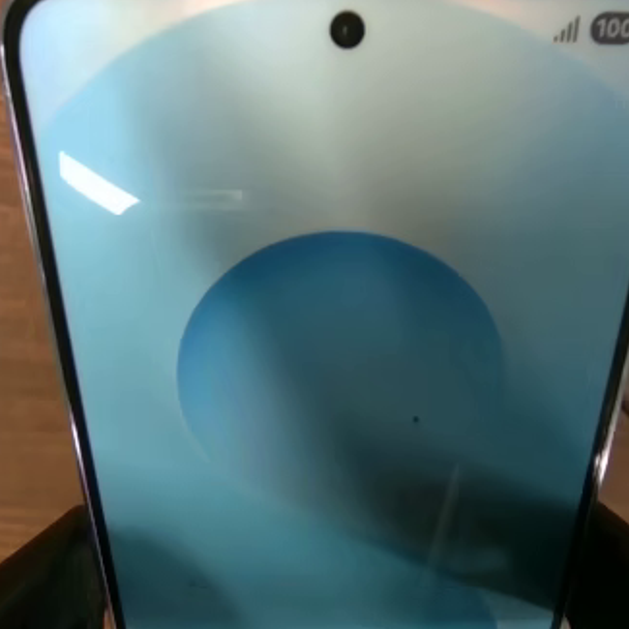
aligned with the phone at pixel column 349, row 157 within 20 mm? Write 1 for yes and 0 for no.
0
